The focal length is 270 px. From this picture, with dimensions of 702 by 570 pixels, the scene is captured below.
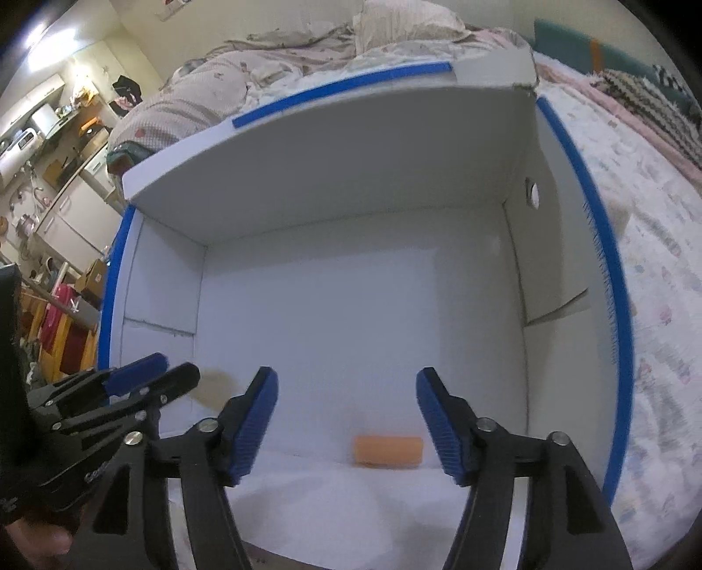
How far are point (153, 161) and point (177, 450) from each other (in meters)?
0.285

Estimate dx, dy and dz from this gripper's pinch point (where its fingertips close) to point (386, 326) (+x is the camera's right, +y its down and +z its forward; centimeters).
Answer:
(2.7, -1.9, 7.5)

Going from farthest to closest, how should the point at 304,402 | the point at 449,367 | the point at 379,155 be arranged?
the point at 304,402 > the point at 449,367 > the point at 379,155

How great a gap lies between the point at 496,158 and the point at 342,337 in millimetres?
179

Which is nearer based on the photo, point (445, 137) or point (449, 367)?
point (445, 137)

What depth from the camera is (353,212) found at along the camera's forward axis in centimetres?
22.9

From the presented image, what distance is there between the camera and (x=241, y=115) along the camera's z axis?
32.1cm

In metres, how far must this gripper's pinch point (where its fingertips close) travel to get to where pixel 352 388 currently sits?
0.078

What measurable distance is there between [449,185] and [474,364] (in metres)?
0.136

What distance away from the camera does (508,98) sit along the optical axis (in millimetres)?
97

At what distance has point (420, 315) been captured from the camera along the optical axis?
0.199m

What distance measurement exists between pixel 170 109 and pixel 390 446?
70.5cm

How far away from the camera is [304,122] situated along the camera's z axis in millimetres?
131

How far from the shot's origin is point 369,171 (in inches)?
6.90

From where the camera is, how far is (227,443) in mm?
68

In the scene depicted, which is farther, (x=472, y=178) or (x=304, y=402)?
(x=304, y=402)

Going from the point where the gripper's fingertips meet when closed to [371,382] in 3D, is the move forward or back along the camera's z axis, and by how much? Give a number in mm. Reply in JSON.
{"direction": "forward", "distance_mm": 69}

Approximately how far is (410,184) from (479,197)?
0.062 meters

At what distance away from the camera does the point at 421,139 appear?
5.57 inches

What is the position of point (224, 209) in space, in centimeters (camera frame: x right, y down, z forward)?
(-11.3, -8.6, 21.6)

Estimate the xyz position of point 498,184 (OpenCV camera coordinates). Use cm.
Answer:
(11.6, -9.3, 17.1)

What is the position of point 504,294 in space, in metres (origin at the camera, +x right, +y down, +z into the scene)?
(0.118, -0.007, 0.181)

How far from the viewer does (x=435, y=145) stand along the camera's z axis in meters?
0.145

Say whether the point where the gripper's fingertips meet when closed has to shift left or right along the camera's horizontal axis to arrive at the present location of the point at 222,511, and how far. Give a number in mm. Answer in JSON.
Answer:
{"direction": "left", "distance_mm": 30}

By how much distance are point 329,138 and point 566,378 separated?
0.198 m

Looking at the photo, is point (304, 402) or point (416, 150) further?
point (304, 402)

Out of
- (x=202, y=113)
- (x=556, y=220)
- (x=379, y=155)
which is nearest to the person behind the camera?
(x=556, y=220)
